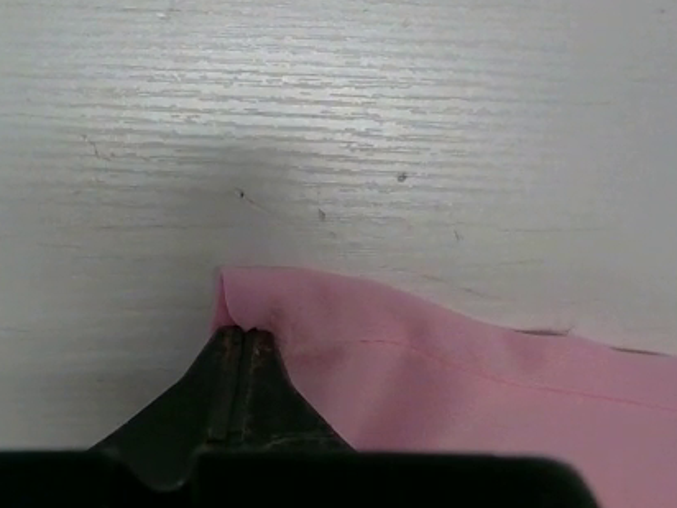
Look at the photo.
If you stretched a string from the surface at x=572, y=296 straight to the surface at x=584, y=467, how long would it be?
1.7 inches
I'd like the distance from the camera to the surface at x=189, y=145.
5.6 inches
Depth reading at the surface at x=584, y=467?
6.5 inches
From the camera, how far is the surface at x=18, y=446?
5.7 inches
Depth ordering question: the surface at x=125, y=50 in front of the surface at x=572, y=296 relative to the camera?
yes
